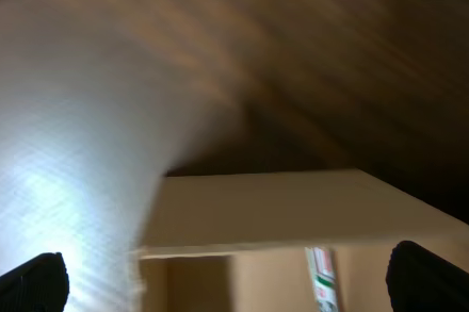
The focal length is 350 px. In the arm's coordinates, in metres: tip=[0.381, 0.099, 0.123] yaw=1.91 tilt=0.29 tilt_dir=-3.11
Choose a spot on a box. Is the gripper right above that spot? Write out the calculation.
Box: pixel (233, 226)
Spot straight below the gripper: (202, 203)
Gap right in the picture ≈ 0.011 m
Gap up in the picture ≈ -0.004 m
Picture right, in the arm's axes = (cos(yaw), sin(yaw)) = (cos(1.91), sin(1.91)) = (-0.333, 0.943)
Picture up, in the arm's axes = (-sin(yaw), cos(yaw)) = (-0.943, -0.333)
Move = gap right × picture right + gap up × picture up = 0.011 × (-0.333, 0.943) + (-0.004) × (-0.943, -0.333) = (0.000, 0.012) m
Target = tip + move = (0.381, 0.099) + (0.000, 0.012) = (0.381, 0.111) m
Length of the move = √(0.000² + 0.012²) = 0.012 m
Lined up (within 0.02 m)? 0.012 < 0.02, so yes
